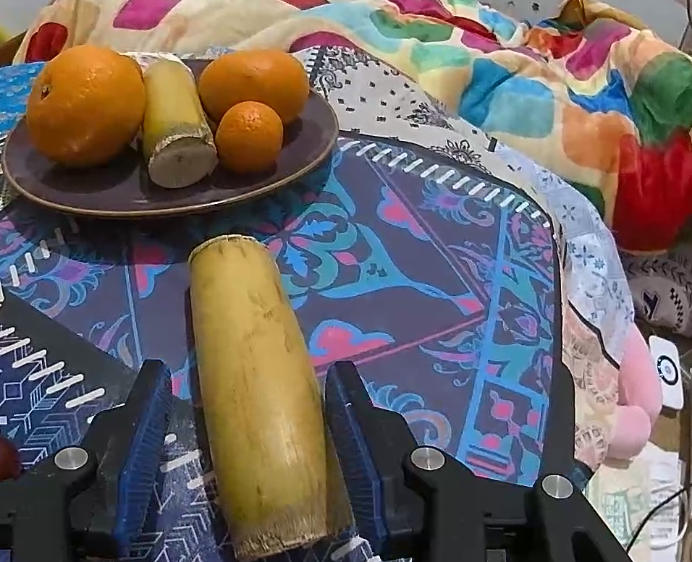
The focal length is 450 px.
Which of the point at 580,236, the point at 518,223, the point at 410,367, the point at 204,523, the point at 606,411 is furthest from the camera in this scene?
the point at 580,236

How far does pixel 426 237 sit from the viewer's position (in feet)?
0.727

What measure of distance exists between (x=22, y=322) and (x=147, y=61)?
213 mm

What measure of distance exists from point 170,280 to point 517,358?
0.149 m

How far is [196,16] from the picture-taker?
490 millimetres

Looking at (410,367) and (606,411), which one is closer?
(410,367)

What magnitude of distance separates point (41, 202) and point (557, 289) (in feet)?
0.824

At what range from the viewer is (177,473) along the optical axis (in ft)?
0.407

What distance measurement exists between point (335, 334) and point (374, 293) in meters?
0.028

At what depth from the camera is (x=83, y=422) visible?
12.5cm

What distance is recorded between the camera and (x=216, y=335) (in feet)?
0.409

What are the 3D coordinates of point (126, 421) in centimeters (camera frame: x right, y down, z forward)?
(-4.3, 2.9, 8.0)

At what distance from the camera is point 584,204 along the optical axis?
43.7 cm

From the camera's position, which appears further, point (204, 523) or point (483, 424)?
point (483, 424)

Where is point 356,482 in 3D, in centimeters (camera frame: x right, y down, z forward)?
(0.4, 4.0, 8.3)

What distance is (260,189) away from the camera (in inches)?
7.28

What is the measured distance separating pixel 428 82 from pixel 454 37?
0.596 feet

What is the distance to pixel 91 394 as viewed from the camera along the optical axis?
132 mm

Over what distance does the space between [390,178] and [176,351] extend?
0.508 feet

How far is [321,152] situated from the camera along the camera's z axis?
216 mm

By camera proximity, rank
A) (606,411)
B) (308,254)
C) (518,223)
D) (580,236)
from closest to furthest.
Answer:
1. (308,254)
2. (518,223)
3. (606,411)
4. (580,236)

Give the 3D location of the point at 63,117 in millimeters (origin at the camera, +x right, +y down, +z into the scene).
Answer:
(-126, -76, 165)

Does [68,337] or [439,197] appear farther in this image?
[439,197]
